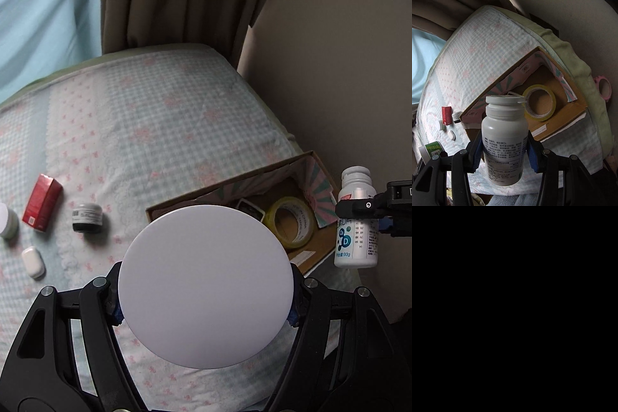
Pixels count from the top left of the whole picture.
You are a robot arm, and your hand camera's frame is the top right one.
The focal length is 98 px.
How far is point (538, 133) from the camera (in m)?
0.217
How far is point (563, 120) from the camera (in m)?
0.179
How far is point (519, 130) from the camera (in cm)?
8.2
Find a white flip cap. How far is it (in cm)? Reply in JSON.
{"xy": [503, 99], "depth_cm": 8.0}
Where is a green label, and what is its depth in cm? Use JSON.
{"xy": [434, 148], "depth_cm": 14.5}
